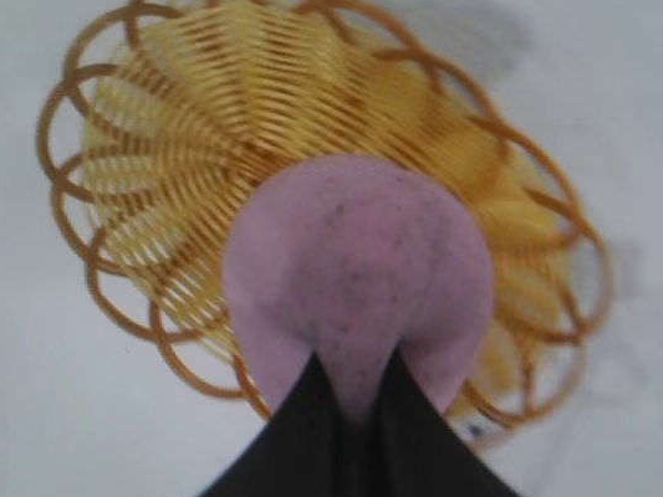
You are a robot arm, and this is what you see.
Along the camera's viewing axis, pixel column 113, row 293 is 227 mm out.
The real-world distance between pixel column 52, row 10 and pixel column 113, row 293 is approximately 97 mm.
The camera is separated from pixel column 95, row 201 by 199 mm.
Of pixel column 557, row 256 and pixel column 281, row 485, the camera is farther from pixel column 557, row 256.
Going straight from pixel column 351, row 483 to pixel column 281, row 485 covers 32 mm.
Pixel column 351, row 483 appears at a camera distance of 106 mm.
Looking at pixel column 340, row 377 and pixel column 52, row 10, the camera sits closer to pixel column 340, row 377.
